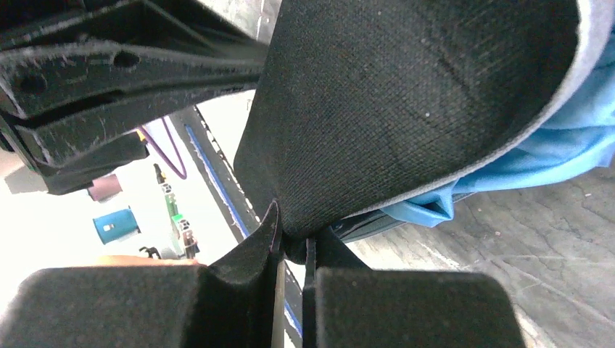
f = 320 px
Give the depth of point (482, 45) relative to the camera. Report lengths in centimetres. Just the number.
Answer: 7
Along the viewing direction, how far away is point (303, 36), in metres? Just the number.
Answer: 0.11
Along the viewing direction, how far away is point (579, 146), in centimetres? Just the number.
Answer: 8
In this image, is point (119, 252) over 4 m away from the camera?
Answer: nope
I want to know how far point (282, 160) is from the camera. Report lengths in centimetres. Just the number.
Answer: 13
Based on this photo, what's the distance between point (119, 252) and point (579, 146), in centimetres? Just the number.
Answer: 304
